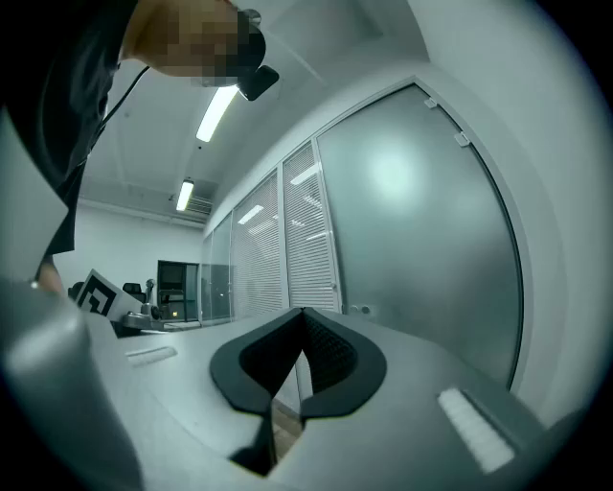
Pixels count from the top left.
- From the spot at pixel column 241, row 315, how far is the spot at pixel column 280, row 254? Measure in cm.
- 100.5 cm
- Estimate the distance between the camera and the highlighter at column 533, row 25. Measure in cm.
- I can't see the highlighter here.
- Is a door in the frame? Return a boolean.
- true
